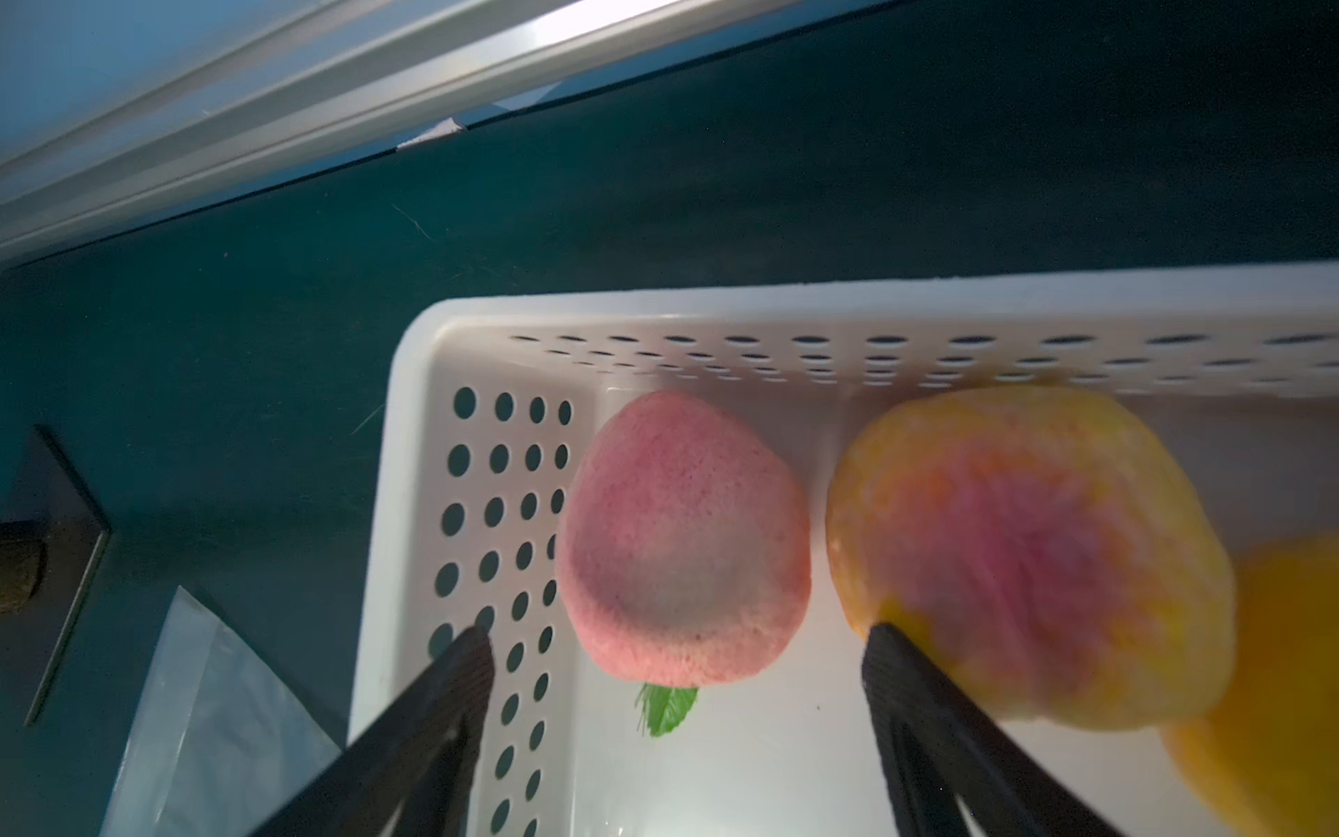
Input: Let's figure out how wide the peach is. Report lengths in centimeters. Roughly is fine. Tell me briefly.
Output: I'd estimate 6 centimeters.
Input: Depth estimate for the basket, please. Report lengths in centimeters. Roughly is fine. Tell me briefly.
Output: Approximately 12 centimeters.
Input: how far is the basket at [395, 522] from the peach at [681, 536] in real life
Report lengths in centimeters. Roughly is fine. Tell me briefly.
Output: It comes to 7 centimeters.
